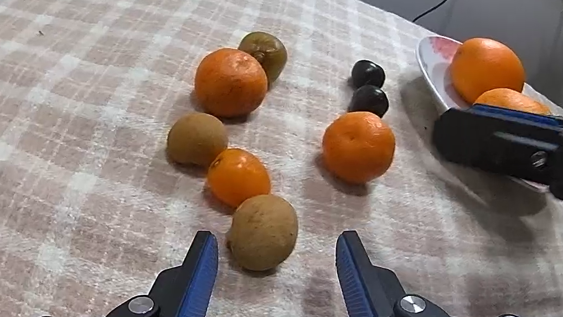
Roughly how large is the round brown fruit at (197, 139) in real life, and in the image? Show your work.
Actual size ≈ 2.7 cm
Endpoints: (167, 134), (227, 144)
Size in pixels = √((227 - 167)² + (144 - 134)²) = 61 px
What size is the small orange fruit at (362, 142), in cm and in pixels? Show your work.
Actual size ≈ 3.6 cm
Endpoints: (333, 173), (383, 122)
Size in pixels = √((383 - 333)² + (173 - 122)²) = 71 px
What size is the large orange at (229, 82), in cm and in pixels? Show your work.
Actual size ≈ 3.9 cm
Endpoints: (194, 82), (267, 82)
Size in pixels = 267 - 194 = 73 px
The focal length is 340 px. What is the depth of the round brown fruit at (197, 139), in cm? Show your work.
Distance = focal length × actual size / size in pixels = 340 × 2.7 / 61 = 15.0 cm
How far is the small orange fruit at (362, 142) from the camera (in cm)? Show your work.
Distance = focal length × actual size / size in pixels = 340 × 3.6 / 71 = 17.2 cm
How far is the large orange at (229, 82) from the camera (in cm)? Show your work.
Distance = focal length × actual size / size in pixels = 340 × 3.9 / 73 = 18.2 cm
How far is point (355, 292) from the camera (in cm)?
8.6
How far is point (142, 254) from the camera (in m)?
0.122
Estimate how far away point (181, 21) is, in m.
0.232
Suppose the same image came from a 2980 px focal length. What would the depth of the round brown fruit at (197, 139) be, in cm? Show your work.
Distance = focal length × actual size / size in pixels = 2980 × 2.7 / 61 = 131.9 cm
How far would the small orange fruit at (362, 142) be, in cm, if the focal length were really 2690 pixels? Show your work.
Distance = focal length × actual size / size in pixels = 2690 × 3.6 / 71 = 136.4 cm
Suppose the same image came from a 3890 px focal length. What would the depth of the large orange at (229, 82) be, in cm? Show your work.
Distance = focal length × actual size / size in pixels = 3890 × 3.9 / 73 = 207.8 cm
